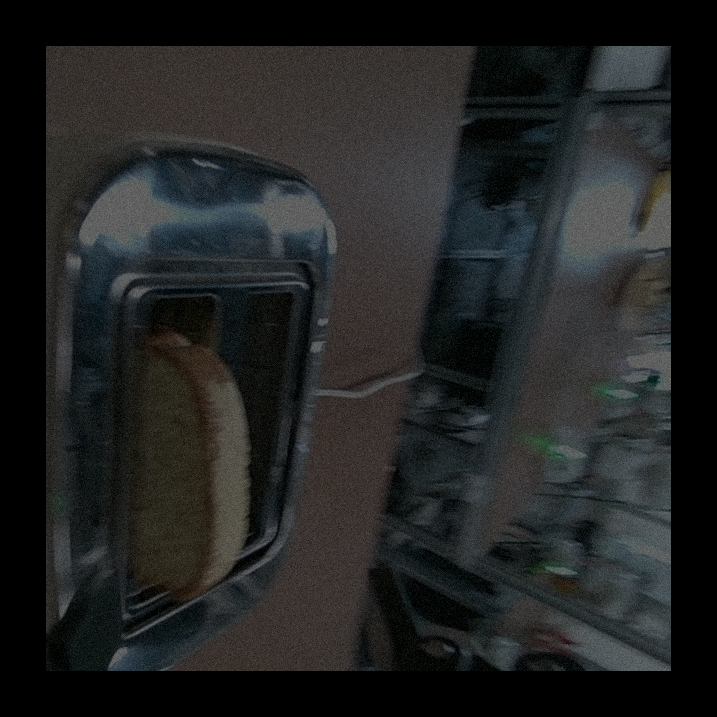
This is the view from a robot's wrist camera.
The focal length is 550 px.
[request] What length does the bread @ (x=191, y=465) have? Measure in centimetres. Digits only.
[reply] 10.1
